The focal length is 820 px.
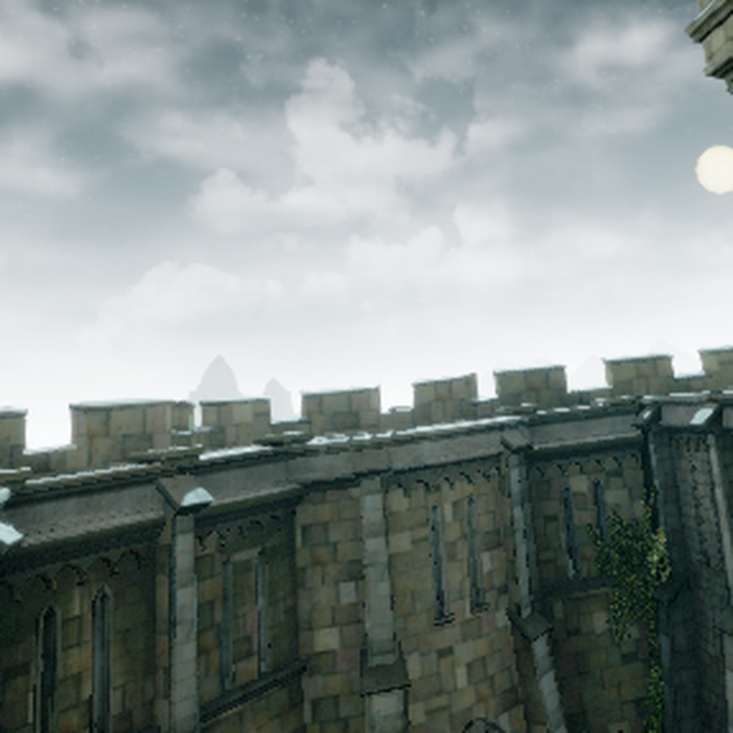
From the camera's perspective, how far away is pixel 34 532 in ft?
50.6

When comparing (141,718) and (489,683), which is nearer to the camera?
(141,718)

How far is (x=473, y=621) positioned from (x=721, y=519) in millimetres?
6303

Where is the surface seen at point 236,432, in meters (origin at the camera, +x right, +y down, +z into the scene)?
(-3.75, 1.75, 27.45)

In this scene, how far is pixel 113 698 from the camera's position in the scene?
16.6m

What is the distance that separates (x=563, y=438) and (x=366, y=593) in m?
6.95

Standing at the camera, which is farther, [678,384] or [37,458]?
[678,384]

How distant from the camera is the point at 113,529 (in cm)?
1634

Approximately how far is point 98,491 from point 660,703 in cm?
1534

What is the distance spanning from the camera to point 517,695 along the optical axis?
21.1 m

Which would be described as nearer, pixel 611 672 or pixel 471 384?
pixel 611 672

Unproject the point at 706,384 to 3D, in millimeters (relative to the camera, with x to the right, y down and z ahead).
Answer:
(11790, 649, 27420)

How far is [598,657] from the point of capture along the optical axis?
22.8m

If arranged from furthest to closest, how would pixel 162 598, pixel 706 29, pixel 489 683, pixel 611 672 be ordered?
pixel 611 672 → pixel 489 683 → pixel 162 598 → pixel 706 29

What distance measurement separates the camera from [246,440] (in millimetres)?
27755

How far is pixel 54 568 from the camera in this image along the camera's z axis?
15808mm

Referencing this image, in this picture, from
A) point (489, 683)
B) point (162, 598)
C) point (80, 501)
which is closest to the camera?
point (80, 501)

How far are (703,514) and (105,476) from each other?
14.2 meters

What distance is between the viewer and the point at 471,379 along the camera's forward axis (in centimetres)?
2740

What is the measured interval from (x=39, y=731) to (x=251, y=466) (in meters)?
5.61

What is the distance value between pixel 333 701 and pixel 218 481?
18.0 ft

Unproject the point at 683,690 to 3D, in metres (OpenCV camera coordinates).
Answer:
(8.32, 8.22, 22.06)

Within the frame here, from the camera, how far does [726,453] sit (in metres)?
19.0
